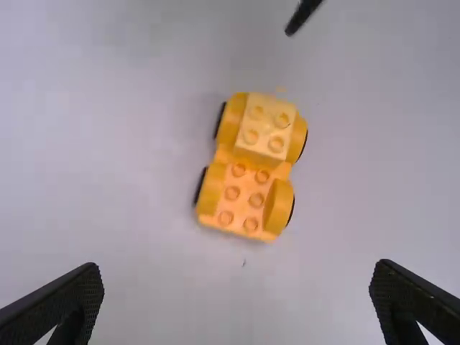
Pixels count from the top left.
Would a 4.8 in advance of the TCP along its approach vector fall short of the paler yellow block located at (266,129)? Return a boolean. false
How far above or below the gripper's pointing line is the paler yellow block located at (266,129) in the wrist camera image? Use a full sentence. The TCP, moving up or down in the tool frame to center on the paler yellow block located at (266,129), needs to go 1.0 in up.
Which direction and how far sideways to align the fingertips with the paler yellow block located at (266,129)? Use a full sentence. The side offset from the fingertips to the paler yellow block located at (266,129) works out to 0.7 in right.
